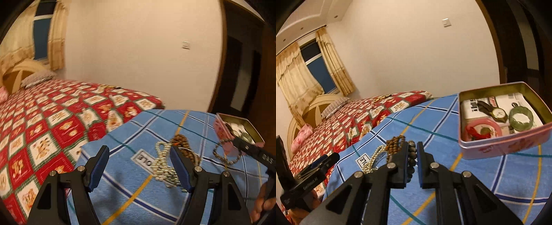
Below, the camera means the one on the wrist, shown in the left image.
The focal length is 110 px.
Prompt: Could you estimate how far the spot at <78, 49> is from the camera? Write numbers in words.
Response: one hundred fifty-three centimetres

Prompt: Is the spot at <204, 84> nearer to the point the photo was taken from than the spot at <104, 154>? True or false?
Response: false

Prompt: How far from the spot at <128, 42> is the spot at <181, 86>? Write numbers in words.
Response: ninety-five centimetres

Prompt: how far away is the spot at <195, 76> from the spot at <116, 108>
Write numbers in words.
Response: one hundred fifteen centimetres

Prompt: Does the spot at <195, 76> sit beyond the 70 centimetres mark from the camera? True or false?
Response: true

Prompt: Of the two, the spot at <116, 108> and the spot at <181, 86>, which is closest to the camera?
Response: the spot at <116, 108>

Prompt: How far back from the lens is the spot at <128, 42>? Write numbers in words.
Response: one hundred twenty-one centimetres

